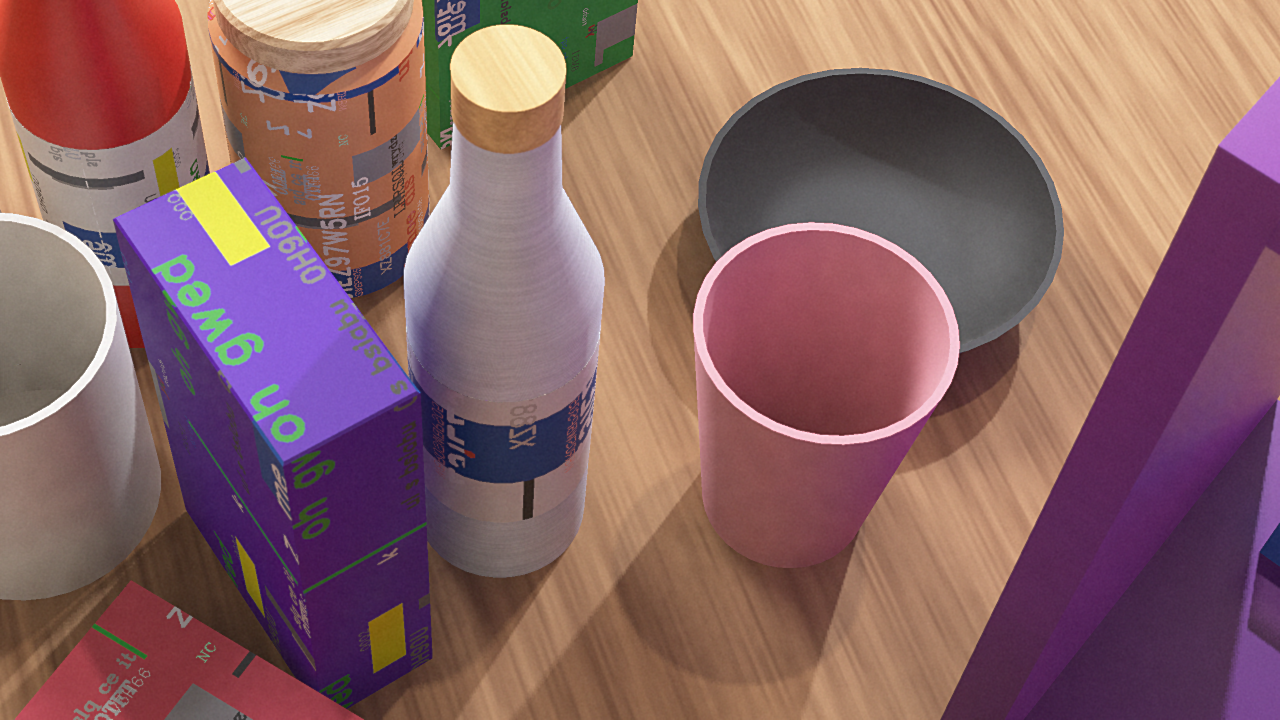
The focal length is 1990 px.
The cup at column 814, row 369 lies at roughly 70.5 cm from the camera.
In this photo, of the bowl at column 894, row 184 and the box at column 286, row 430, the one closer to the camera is the box.
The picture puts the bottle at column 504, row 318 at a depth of 57.0 cm.
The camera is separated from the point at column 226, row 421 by 55.7 cm.
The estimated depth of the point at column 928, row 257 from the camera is 77.9 cm.
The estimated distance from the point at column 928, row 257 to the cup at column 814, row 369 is 9.9 cm.
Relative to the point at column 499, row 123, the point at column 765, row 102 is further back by 26.9 cm.
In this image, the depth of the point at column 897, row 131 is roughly 80.0 cm.
